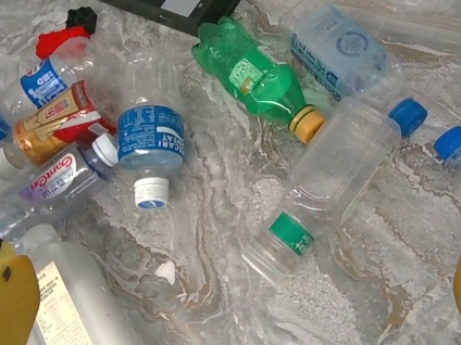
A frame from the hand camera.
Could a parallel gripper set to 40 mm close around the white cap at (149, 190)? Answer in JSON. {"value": true}
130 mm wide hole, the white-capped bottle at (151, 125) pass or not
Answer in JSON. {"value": true}
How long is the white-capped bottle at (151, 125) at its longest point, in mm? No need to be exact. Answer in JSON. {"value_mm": 160}
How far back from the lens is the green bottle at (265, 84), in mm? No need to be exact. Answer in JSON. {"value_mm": 387}
